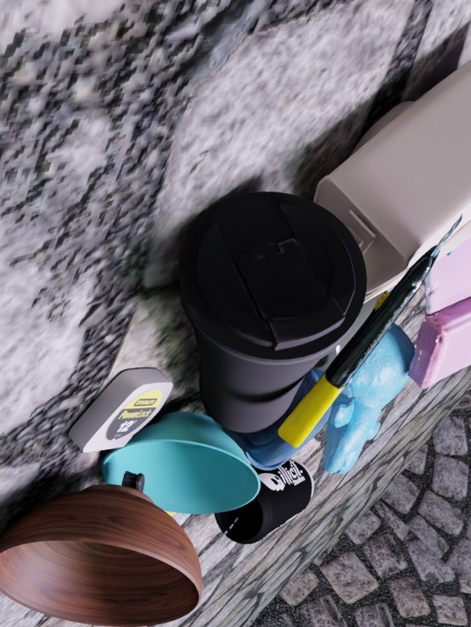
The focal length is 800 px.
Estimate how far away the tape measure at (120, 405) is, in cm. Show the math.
Edges: (81, 451), (162, 371)
Real size across the view: about 7.8 cm
Apparent size = sqrt((162 - 81)^2 + (451 - 371)^2) = 114 px
Distance = focal length * real size / apparent size = 800 * 7.8 / 114 = 54.7 cm
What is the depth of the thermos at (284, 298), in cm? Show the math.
Edges: (262, 191), (262, 430)
Real size across the view: about 15.9 cm
Apparent size = 430 - 191 = 239 px
Distance = focal length * real size / apparent size = 800 * 15.9 / 239 = 53.2 cm
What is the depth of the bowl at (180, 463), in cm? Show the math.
Edges: (101, 471), (255, 471)
Real size across the view: about 12.2 cm
Apparent size = 255 - 101 = 154 px
Distance = focal length * real size / apparent size = 800 * 12.2 / 154 = 63.4 cm
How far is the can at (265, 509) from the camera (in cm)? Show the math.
Edges: (221, 532), (307, 471)
Real size across the view: about 13.5 cm
Apparent size = sqrt((307 - 221)^2 + (532 - 471)^2) = 105 px
Distance = focal length * real size / apparent size = 800 * 13.5 / 105 = 102.9 cm
